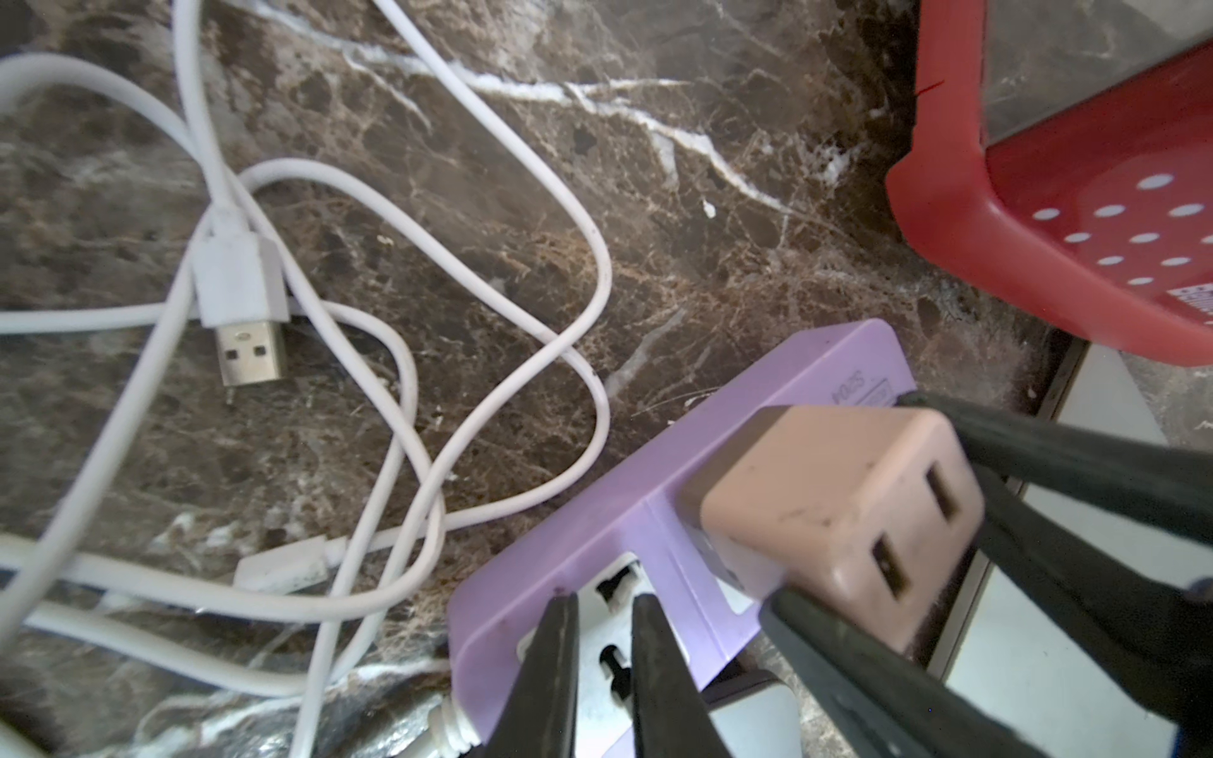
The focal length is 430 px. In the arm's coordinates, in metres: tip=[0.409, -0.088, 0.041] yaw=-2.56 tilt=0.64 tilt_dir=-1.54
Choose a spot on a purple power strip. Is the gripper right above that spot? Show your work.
Purple power strip: at (589, 524)
Spot straight below the gripper: (592, 606)
Gap right in the image ~ 0.002 m
Gap up in the image ~ 0.016 m
Image right, in the arm's axes = (cos(yaw), sin(yaw)) = (cos(-2.56), sin(-2.56)) = (-0.836, -0.549)
Image up, in the arm's axes = (-sin(yaw), cos(yaw)) = (0.549, -0.836)
Move = gap right * image right + gap up * image up = 0.002 * (-0.836, -0.549) + 0.016 * (0.549, -0.836) = (0.007, -0.014) m
Goal = tip + move = (0.409, -0.088) + (0.007, -0.014) = (0.416, -0.102) m
Distance to move = sqrt(0.007**2 + (-0.014)**2) = 0.016 m
Lined up (within 0.02 m)? 0.016 < 0.02, so yes
